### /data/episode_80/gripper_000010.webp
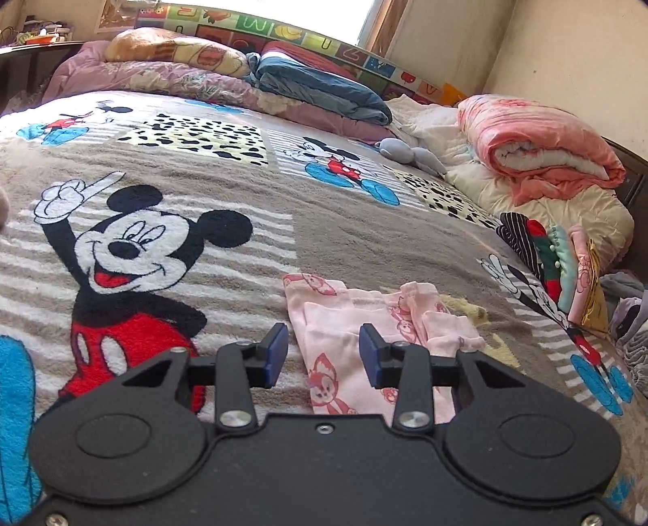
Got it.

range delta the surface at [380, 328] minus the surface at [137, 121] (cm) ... -26.5
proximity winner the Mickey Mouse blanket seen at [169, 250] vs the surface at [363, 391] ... surface at [363, 391]
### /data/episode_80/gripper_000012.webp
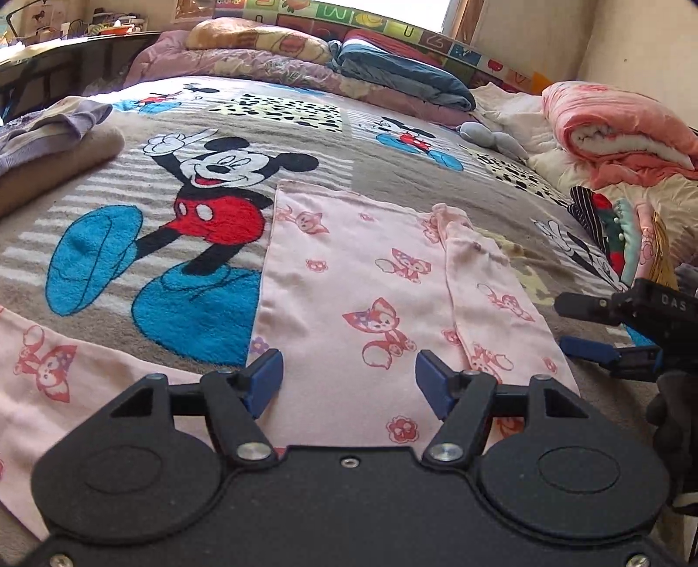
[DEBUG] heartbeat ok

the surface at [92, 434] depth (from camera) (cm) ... 5.1
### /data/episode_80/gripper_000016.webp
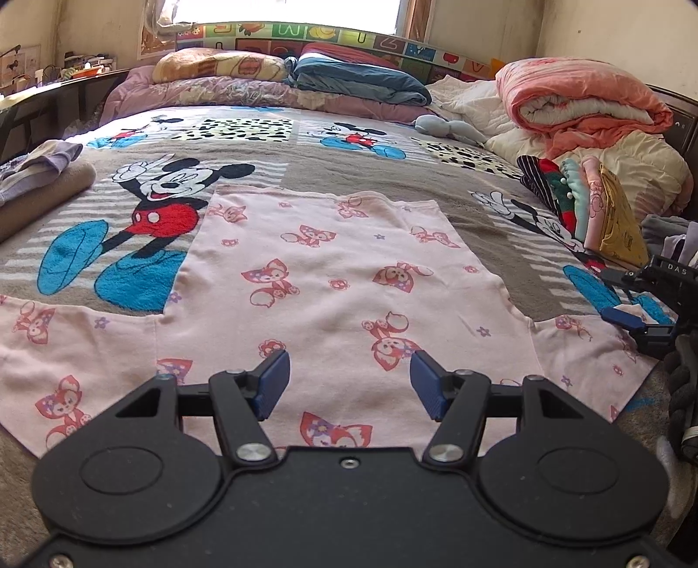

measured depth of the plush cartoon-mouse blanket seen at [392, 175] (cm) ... 50.0
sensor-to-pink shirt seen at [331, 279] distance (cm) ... 25.8
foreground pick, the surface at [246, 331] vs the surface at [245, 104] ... surface at [246, 331]
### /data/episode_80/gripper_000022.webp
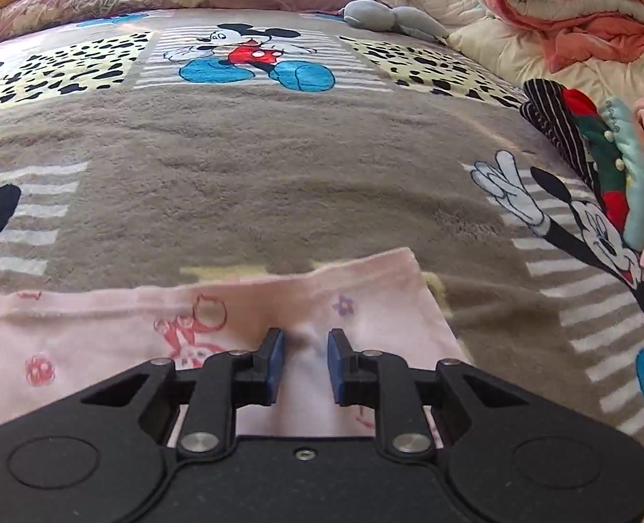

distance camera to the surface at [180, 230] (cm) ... 18.8
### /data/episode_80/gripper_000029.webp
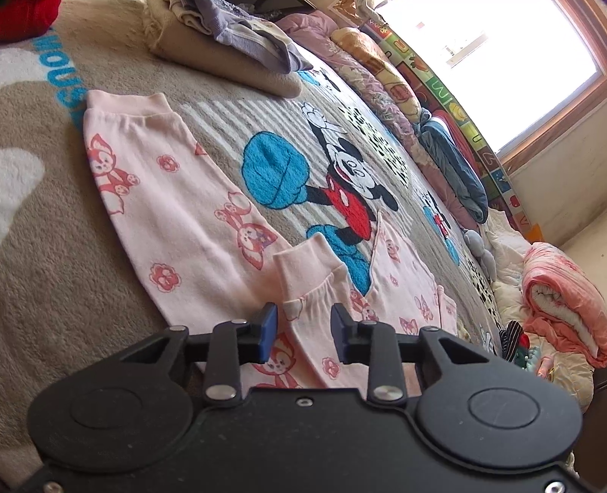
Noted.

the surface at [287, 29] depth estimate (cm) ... 106.5
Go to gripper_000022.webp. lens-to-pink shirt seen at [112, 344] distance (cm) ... 13.5
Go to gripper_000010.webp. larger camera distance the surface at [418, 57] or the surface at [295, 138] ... surface at [418, 57]
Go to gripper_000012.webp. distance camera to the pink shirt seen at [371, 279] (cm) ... 23.2
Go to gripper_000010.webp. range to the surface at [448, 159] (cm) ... 109.3
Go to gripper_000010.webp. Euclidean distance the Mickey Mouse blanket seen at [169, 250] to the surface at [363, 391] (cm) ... 17.9
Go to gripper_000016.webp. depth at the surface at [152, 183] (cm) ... 37.6
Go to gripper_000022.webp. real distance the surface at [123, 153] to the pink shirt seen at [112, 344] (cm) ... 15.8
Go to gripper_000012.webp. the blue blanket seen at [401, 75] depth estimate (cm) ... 101.7
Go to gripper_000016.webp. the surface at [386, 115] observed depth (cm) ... 111.9
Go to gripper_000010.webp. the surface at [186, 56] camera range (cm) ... 82.3
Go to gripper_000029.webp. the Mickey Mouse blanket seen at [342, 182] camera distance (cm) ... 35.8
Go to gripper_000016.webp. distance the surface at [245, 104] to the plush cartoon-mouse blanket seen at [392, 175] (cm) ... 85.0
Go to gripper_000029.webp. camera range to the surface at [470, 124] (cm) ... 135.7
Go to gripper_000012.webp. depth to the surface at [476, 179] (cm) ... 54.3
